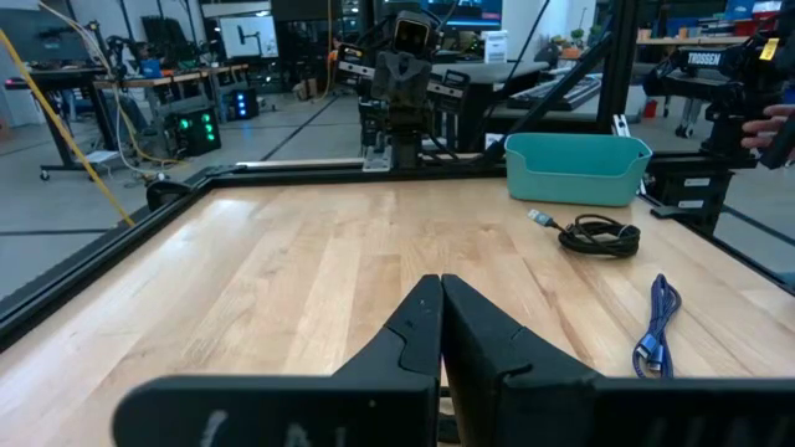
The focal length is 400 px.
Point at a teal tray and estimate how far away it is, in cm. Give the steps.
Pixel: (584, 178)
Edges: (507, 165), (642, 172)
Span in the image = sqrt((642 - 507)^2 + (172 - 165)^2) = 135 px
Physical span: about 18.4 cm
Depth = focal length * physical span / span in the image = 400 * 18.4 / 135 = 54.5 cm
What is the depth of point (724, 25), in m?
3.330
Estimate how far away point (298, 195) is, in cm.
68.9
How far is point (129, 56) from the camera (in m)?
4.116
